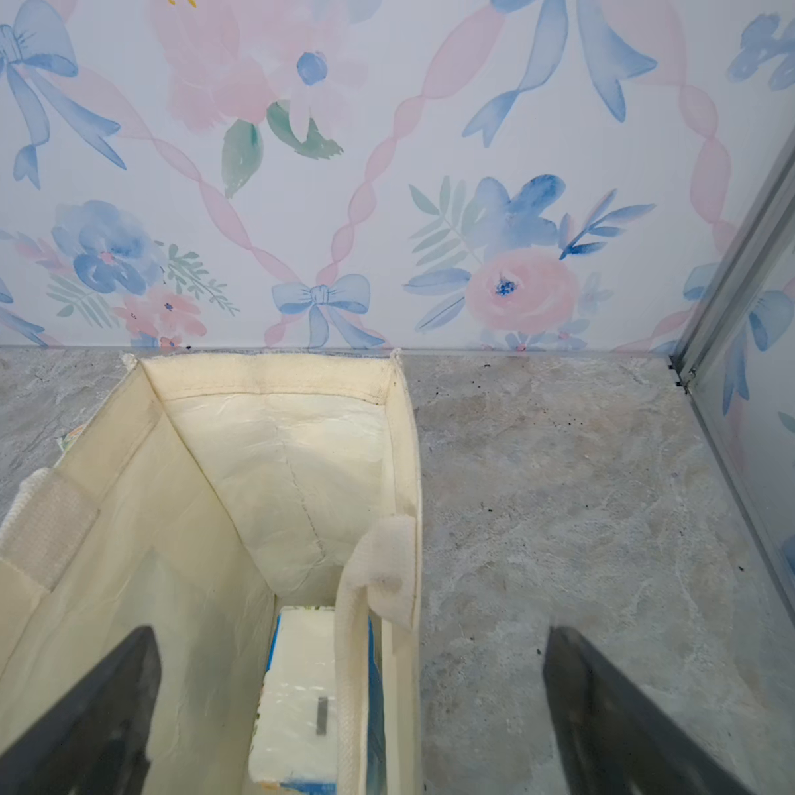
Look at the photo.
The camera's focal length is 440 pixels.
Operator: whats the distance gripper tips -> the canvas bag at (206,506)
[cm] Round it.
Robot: 25 centimeters
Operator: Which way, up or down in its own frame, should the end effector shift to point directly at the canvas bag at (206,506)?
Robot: down
